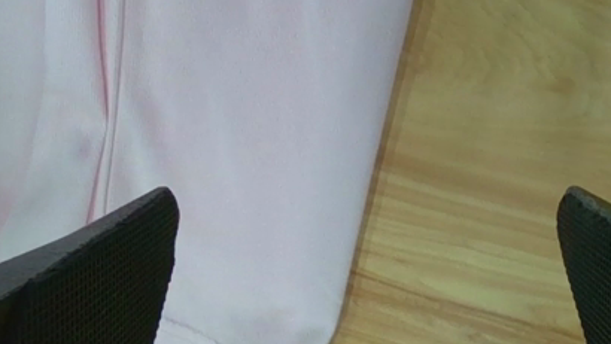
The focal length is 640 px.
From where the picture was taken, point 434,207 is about 24.8cm away.
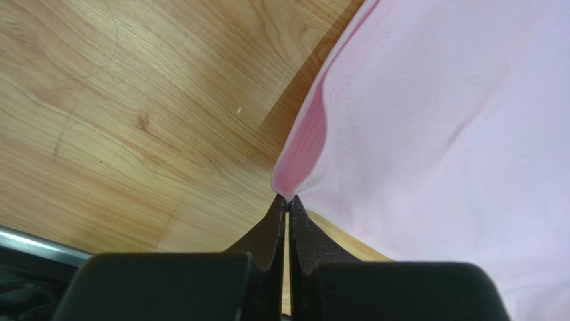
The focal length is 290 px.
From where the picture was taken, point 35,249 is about 15.7cm away.
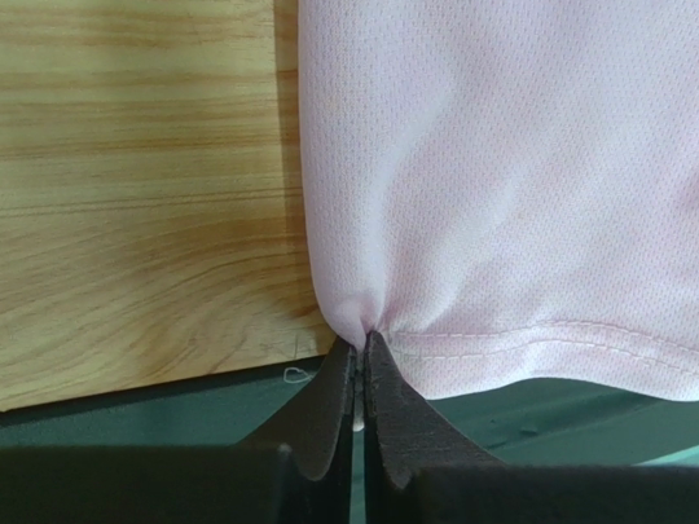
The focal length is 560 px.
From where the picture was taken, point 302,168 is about 11.4cm away.
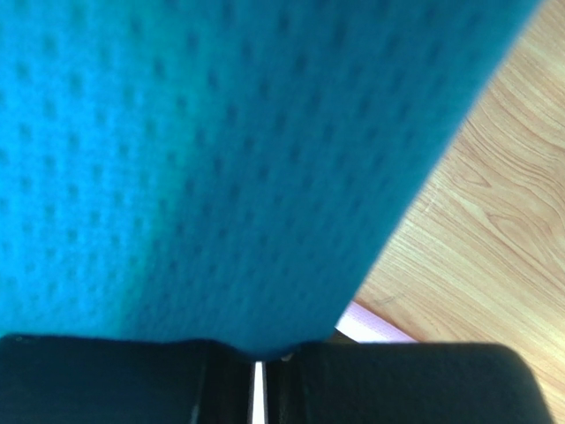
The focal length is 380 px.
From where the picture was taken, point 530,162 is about 12.4cm away.
